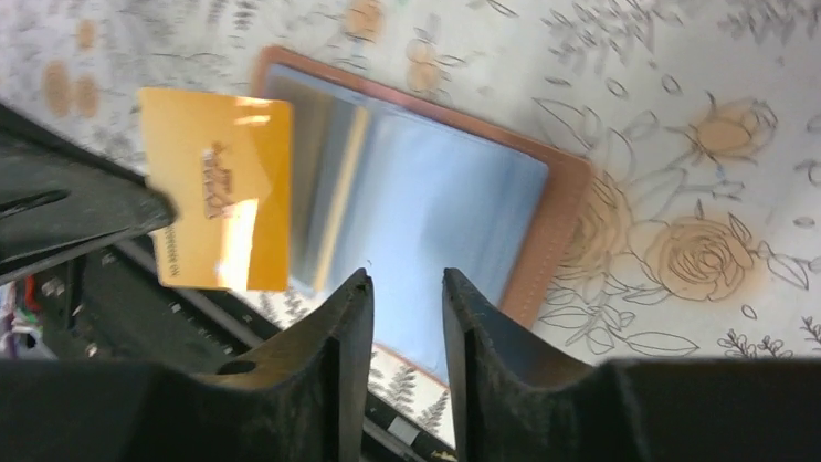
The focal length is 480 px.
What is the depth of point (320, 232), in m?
0.21
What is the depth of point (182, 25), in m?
0.26
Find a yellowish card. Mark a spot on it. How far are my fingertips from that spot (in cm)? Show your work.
Where the fingertips would meet: at (407, 278), depth ≈ 14.9 cm
Yellowish card: at (218, 136), depth ≈ 17.7 cm
Ahead = object depth - fingertip depth = 17.7 - 14.9 = 2.8 cm
Right of the fingertips ≈ -7.0 cm
Down from the fingertips ≈ -4.9 cm
Distance = √(ahead² + right² + down²) = √(2.8² + (-7.0)² + (-4.9)²) = 9.0 cm
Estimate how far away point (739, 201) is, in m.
0.14
